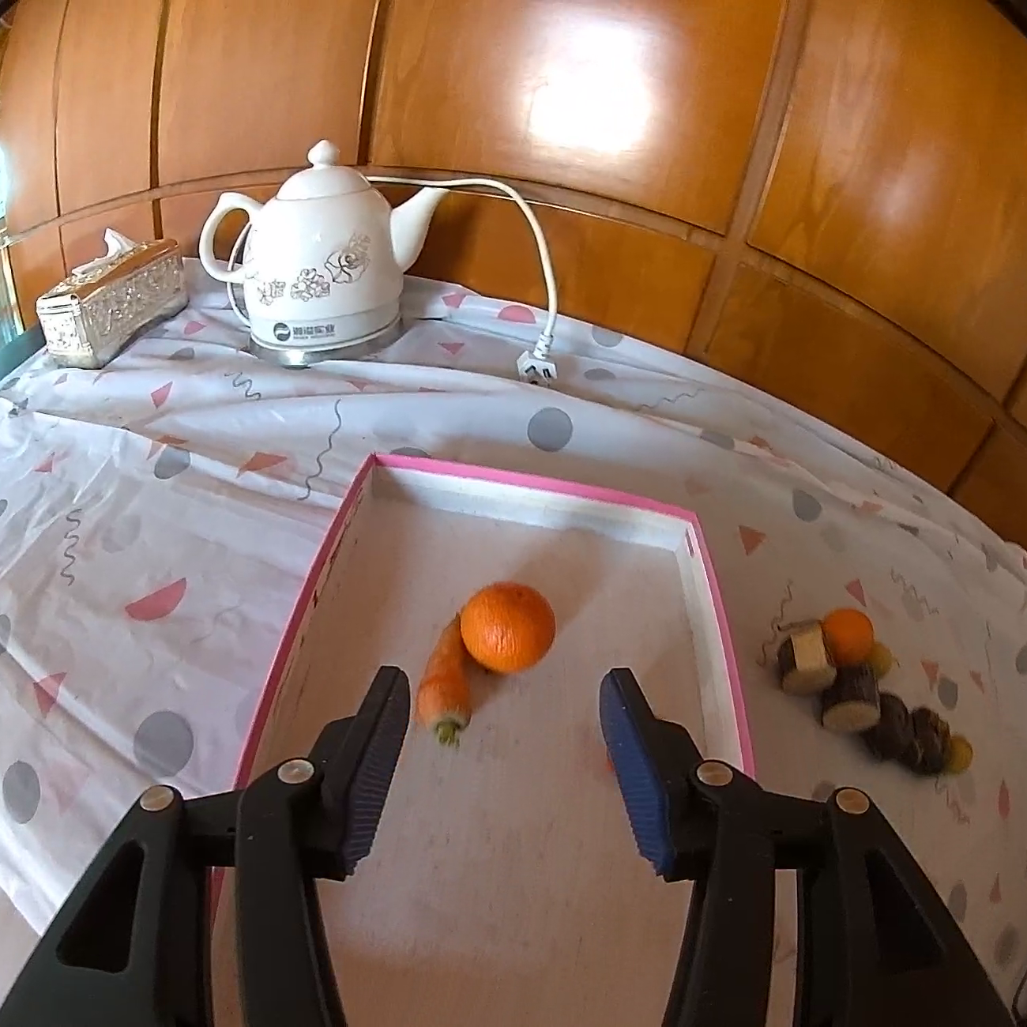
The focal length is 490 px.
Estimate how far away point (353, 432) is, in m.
0.311
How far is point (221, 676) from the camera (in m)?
0.187
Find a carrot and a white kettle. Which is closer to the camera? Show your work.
Carrot: at (445, 680), depth ≈ 18.4 cm
White kettle: at (321, 261), depth ≈ 31.7 cm
Compare the depths: 18.4 < 31.7
Closer to the camera: carrot
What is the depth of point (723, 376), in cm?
42.3
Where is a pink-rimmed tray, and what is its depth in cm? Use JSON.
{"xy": [716, 601], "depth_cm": 22.1}
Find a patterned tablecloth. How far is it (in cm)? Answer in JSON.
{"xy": [112, 554], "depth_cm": 21.9}
